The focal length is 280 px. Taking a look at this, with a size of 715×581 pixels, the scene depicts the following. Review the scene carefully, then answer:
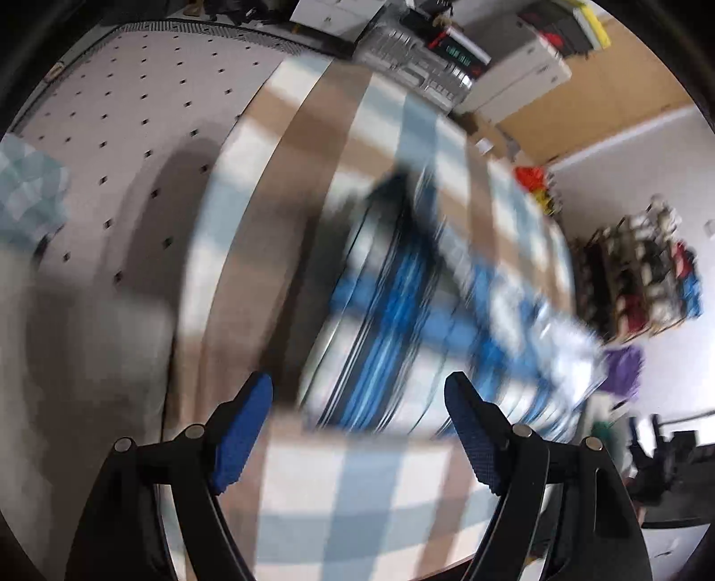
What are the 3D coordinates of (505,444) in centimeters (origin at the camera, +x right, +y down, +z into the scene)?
(4.5, 4.2, 6.8)

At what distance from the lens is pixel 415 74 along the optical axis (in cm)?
79.8

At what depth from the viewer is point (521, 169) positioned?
1391mm

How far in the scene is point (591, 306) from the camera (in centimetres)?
109.3

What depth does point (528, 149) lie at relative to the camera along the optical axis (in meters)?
1.624

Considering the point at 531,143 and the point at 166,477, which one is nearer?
the point at 166,477

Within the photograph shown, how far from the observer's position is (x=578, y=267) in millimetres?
1197

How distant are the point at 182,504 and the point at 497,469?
0.285 ft

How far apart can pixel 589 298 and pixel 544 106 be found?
1327 mm

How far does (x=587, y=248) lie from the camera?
1.178m

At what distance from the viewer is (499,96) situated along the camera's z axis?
931 millimetres

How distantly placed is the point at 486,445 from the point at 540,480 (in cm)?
2.4

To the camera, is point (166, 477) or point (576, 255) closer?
point (166, 477)

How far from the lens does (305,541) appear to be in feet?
0.589

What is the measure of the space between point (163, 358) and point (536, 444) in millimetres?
239

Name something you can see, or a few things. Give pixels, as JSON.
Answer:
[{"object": "white perforated board", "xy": [134, 134]}]

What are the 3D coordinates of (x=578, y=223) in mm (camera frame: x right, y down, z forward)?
(1546, -569, 1409)
